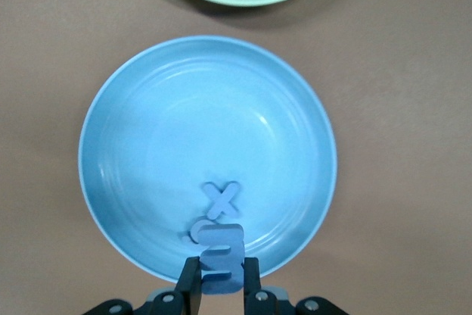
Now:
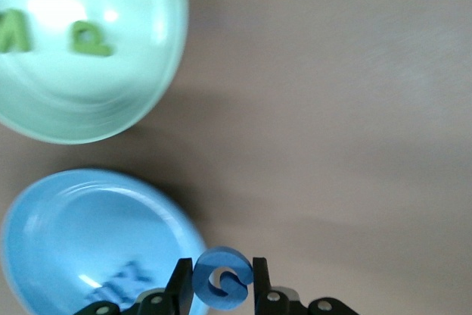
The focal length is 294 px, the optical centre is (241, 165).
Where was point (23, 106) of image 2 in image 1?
out of view
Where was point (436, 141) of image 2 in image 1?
out of view
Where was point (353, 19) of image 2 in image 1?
out of view
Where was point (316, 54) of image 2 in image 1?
out of view
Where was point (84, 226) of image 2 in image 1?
[189, 125]
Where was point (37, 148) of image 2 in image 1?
[157, 22]
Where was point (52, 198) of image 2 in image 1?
[163, 82]
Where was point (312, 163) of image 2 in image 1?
[455, 89]
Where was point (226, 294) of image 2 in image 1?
moved
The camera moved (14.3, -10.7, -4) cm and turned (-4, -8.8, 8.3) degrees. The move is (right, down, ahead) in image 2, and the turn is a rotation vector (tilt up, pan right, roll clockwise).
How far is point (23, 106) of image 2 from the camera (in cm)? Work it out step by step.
In image 1: out of view, so can't triangulate
Depth by eye ≈ 24.8 cm
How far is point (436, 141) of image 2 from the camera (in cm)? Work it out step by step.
In image 1: out of view, so can't triangulate
Depth by eye ≈ 23.3 cm
